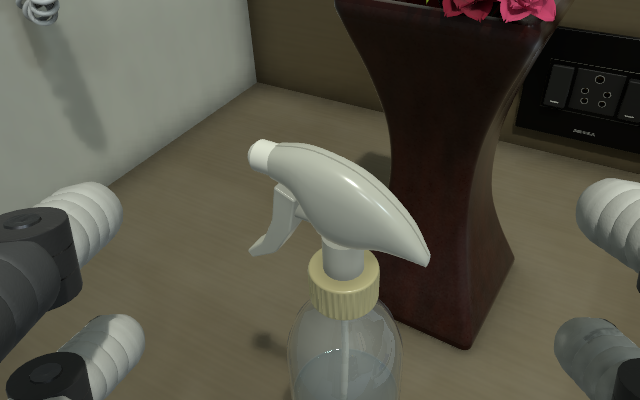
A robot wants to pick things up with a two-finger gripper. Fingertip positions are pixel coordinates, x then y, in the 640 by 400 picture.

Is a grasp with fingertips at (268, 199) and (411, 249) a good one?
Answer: No

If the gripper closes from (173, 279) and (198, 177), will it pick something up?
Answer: No

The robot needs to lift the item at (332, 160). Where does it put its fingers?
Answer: [[304, 266], [404, 199]]

